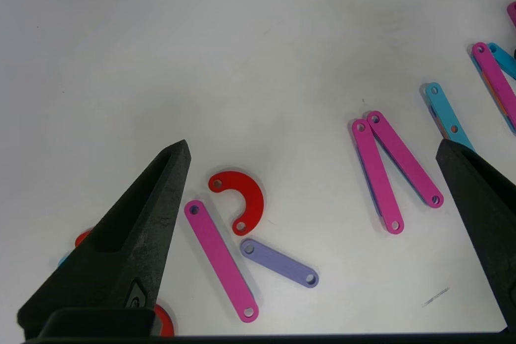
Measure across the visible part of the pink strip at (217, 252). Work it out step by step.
Actual size ~ 13.1 cm
Endpoints: (190, 201), (253, 320)
Apparent size = sqrt((253 - 190)**2 + (320 - 201)**2) = 135 px
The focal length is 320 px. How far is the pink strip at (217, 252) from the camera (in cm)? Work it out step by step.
Depth = focal length * actual size / apparent size = 320 * 13.1 / 135 = 31.1 cm
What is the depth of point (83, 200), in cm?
31.1
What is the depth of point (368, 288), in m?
0.340
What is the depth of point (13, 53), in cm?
32.0
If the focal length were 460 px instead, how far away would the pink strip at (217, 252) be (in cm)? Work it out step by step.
Depth = focal length * actual size / apparent size = 460 * 13.1 / 135 = 44.6 cm
